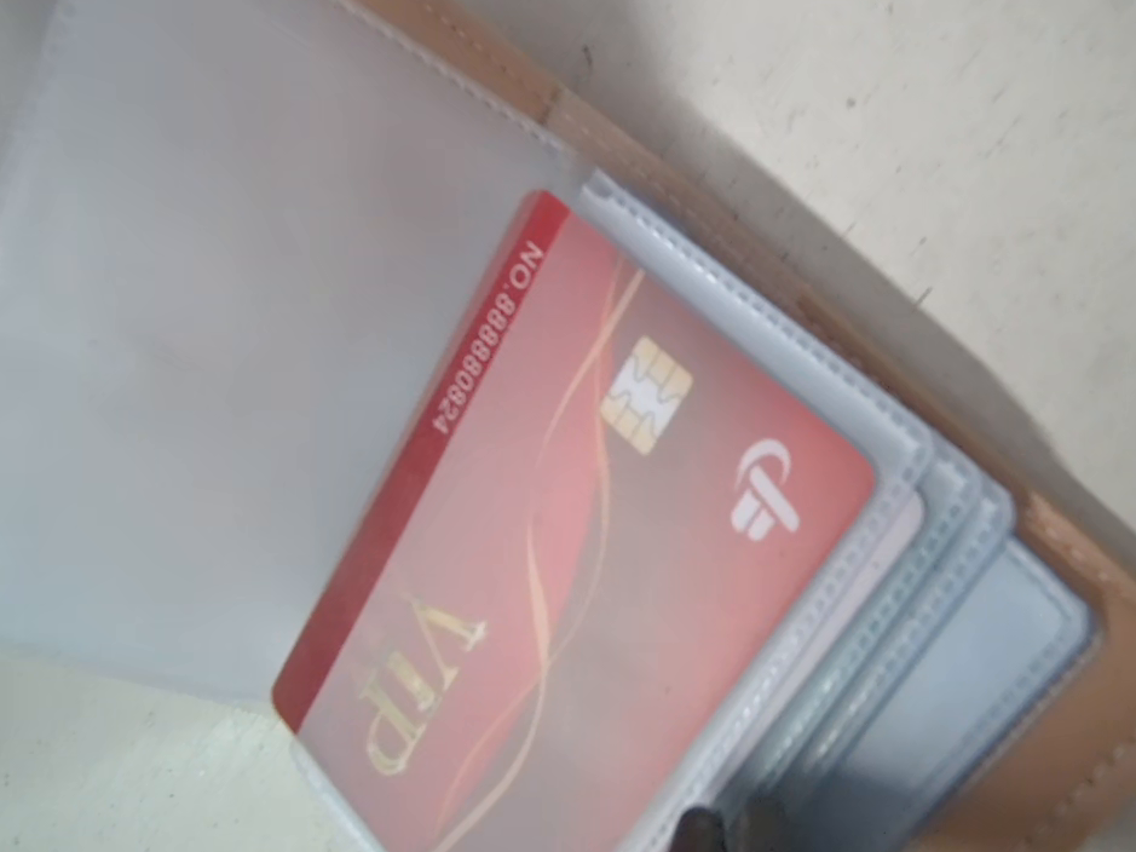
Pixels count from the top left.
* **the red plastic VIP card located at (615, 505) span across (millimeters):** 54
